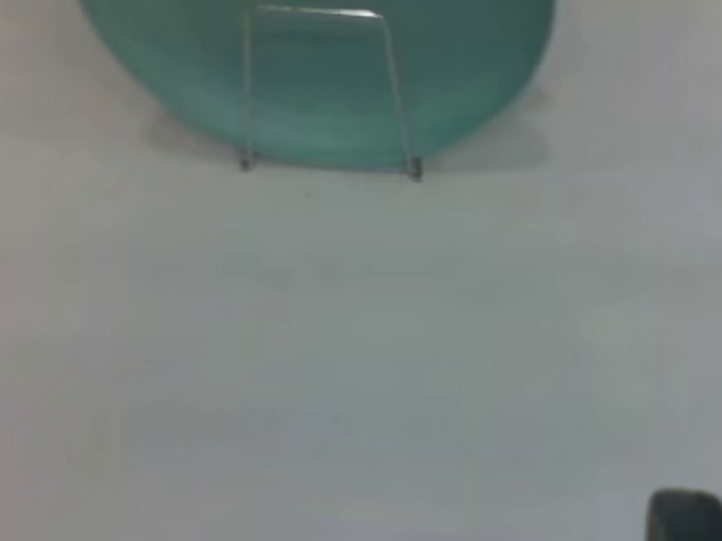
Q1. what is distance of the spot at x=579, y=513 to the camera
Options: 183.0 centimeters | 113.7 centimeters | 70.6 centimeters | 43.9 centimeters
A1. 43.9 centimeters

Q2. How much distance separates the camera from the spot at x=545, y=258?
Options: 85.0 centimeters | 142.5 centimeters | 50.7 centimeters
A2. 50.7 centimeters

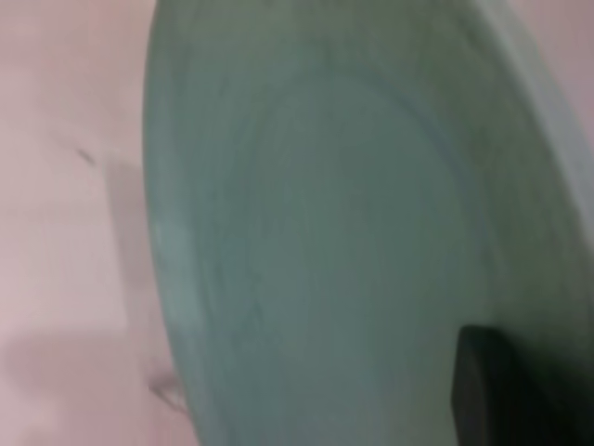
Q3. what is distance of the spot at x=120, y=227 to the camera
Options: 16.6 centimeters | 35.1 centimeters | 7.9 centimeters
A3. 35.1 centimeters

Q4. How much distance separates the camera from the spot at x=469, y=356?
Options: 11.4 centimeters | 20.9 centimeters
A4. 11.4 centimeters

